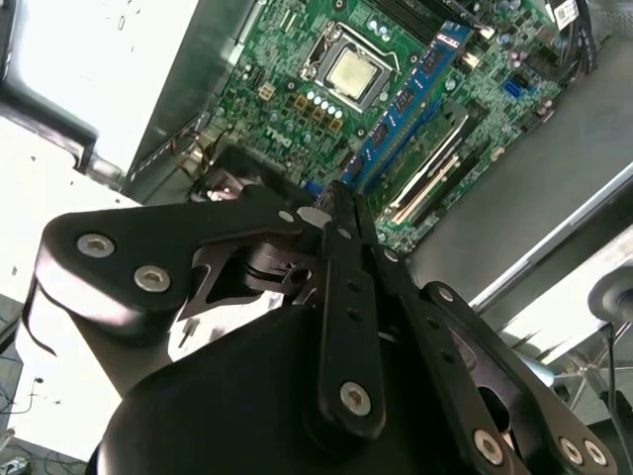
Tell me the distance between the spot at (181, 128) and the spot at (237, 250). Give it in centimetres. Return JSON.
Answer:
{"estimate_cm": 24.4}
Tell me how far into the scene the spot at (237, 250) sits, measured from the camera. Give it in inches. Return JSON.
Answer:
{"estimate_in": 4.4}
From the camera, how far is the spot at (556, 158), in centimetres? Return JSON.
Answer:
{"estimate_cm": 29.2}
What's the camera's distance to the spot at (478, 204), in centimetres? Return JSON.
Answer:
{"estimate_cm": 35.8}
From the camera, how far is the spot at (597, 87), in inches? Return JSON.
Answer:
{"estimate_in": 11.5}
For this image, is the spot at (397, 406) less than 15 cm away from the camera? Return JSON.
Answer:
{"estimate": true}
